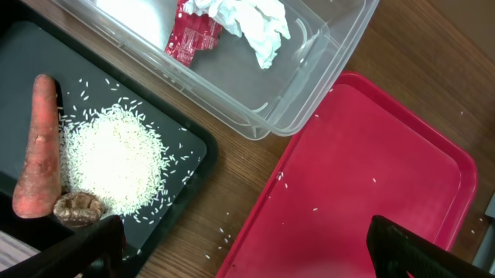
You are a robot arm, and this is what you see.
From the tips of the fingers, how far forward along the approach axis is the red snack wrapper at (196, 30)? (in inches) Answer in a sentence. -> Projected onto the approach axis, the distance from the fingertips to the red snack wrapper at (196, 30) comes to 9.4 in.
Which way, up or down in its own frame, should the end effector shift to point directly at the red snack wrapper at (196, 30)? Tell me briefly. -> You'd move up.
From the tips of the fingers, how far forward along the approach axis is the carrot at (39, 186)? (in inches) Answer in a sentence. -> Projected onto the approach axis, the distance from the fingertips to the carrot at (39, 186) comes to 4.9 in.
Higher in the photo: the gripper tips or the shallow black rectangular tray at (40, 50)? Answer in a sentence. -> In the photo, the shallow black rectangular tray at (40, 50) appears higher than the gripper tips.
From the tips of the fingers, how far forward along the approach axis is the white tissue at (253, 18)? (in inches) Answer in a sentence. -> Projected onto the approach axis, the distance from the fingertips to the white tissue at (253, 18) comes to 9.9 in.
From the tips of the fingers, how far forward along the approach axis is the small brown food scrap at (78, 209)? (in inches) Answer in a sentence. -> Projected onto the approach axis, the distance from the fingertips to the small brown food scrap at (78, 209) comes to 4.9 in.
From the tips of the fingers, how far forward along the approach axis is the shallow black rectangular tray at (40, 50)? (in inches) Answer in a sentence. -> Projected onto the approach axis, the distance from the fingertips to the shallow black rectangular tray at (40, 50) comes to 8.4 in.
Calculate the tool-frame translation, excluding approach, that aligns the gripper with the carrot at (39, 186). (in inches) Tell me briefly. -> It's 8.0 in left and 2.9 in down.
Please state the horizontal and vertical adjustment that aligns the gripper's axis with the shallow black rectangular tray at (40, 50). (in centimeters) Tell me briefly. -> The gripper should go 22.6 cm left and 4.1 cm up.
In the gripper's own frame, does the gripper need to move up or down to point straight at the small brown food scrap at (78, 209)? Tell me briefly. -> Move down.
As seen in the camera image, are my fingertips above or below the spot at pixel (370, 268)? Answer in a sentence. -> In the camera image, the fingertips are above the spot at pixel (370, 268).
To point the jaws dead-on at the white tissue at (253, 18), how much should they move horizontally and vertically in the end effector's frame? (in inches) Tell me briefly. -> Move 0.2 in right and 2.8 in up.
